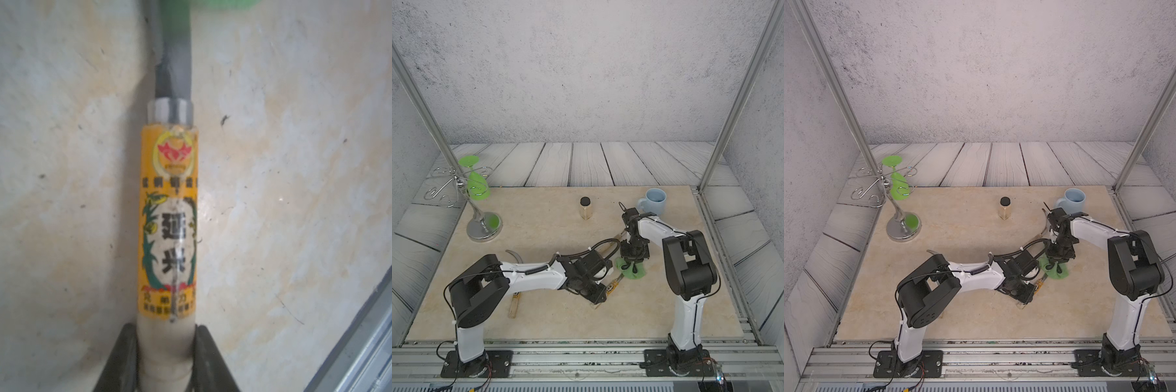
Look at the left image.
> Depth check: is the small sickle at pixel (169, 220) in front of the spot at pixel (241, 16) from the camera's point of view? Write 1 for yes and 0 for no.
1
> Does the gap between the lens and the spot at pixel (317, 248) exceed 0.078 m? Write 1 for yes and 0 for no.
1
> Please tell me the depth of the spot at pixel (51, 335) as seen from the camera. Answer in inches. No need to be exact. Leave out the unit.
3
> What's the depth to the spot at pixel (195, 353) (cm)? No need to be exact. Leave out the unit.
8
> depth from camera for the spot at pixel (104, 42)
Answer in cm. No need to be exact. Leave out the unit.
7
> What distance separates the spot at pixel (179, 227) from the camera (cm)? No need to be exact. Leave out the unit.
7
